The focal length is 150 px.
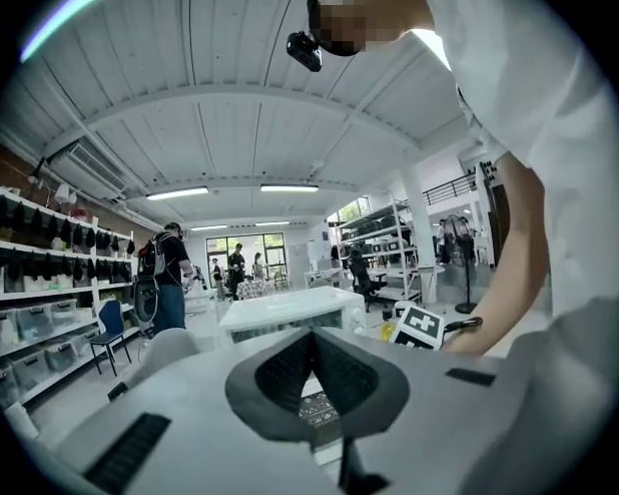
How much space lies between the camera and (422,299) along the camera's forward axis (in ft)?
8.067

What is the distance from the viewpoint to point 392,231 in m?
2.813

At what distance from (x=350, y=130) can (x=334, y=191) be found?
2.160 meters

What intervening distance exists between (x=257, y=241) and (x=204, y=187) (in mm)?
2789

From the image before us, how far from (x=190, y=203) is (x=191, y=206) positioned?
0.190 m

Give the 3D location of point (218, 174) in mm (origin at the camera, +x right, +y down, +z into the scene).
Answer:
(-1791, -1451, 2586)

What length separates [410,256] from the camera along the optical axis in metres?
2.892

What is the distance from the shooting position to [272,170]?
9.377 ft

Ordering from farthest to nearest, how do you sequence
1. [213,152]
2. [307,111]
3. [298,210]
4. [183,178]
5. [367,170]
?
[298,210] → [367,170] → [183,178] → [213,152] → [307,111]

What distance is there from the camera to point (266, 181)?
3.089m

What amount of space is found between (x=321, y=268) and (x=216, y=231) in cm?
365.8

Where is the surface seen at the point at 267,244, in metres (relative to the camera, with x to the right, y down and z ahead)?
(-1.388, -0.086, 4.952)

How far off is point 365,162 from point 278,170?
6.047 ft

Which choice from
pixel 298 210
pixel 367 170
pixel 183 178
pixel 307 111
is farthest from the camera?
pixel 298 210

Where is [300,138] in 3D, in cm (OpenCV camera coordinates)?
(-13.3, -171.7, 209.9)

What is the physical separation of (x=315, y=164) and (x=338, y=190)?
1556 mm

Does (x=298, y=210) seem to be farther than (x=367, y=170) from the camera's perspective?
Yes

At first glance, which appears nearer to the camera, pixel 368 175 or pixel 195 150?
pixel 195 150

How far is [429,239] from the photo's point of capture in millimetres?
2449

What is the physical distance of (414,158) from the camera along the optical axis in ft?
8.059

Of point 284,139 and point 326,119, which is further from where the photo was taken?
point 284,139

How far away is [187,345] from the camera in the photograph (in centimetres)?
53.3

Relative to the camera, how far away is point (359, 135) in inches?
84.02
